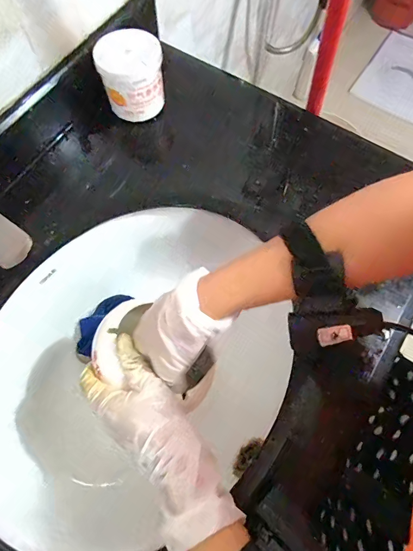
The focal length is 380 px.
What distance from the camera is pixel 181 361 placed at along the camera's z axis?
1.073 feet

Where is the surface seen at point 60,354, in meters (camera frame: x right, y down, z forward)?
(-0.201, 0.108, 0.522)

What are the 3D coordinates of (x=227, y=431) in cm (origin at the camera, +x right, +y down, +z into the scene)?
(3.1, 23.4, 57.0)

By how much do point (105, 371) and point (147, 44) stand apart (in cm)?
38.3

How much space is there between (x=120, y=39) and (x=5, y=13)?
0.121 m

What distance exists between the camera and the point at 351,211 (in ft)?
0.873

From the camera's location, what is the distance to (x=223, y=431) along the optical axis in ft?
1.869

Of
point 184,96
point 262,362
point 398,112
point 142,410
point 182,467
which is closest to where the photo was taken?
point 182,467

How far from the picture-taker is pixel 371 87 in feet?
4.697

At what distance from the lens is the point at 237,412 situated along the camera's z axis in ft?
1.915

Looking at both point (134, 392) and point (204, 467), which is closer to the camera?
point (204, 467)

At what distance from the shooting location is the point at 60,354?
1.713ft

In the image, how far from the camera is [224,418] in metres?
0.578

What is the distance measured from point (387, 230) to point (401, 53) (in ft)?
5.450

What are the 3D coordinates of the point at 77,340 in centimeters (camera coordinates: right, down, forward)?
(-18.2, 9.2, 53.9)

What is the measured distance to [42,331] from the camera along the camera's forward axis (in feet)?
1.833

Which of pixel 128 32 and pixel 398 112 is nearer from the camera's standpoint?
pixel 128 32

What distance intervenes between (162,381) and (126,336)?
0.055m

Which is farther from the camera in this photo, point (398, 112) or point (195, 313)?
point (398, 112)

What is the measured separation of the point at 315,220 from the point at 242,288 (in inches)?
2.95

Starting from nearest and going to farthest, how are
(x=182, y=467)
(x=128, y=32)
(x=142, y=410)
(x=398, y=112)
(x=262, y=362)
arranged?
(x=182, y=467), (x=142, y=410), (x=128, y=32), (x=262, y=362), (x=398, y=112)

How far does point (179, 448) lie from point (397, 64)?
1.826 m

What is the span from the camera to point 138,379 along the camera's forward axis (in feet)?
1.118
